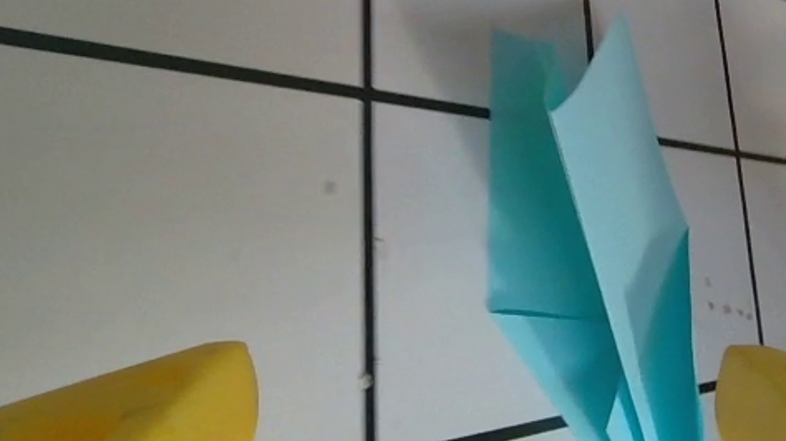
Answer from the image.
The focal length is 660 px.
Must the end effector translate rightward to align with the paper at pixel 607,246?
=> Yes.
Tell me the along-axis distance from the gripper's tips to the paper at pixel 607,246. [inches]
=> Approximately 4.1 in.
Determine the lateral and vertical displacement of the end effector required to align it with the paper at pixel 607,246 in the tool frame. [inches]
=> 1.6 in right, 2.1 in down.
